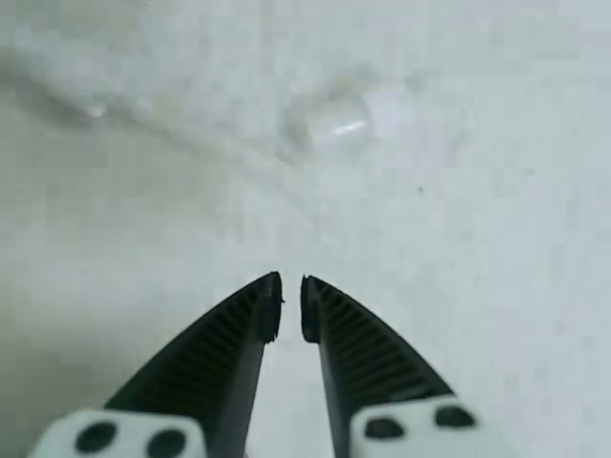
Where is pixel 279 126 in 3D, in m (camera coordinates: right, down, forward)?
(-0.015, -0.045, 0.188)

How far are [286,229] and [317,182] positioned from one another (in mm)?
25

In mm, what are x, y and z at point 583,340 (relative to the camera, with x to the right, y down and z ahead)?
(150, 62, 240)

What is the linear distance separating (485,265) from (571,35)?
119mm

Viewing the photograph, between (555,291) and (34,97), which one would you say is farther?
(555,291)

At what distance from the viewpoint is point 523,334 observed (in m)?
0.230

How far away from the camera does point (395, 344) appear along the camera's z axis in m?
0.102

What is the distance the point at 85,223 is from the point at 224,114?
0.243ft

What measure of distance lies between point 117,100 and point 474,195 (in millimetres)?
166

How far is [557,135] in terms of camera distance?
21.5 cm

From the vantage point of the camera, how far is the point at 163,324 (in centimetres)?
19.3

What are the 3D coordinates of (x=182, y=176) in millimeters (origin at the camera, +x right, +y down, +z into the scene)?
(-56, -23, 184)

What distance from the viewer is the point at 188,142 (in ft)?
0.598

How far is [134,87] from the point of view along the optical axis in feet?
0.575

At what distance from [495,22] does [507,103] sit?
37mm

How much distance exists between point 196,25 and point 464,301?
178 mm

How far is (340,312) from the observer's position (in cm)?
11.5

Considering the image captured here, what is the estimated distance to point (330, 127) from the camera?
191 mm

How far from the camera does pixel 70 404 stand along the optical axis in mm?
191
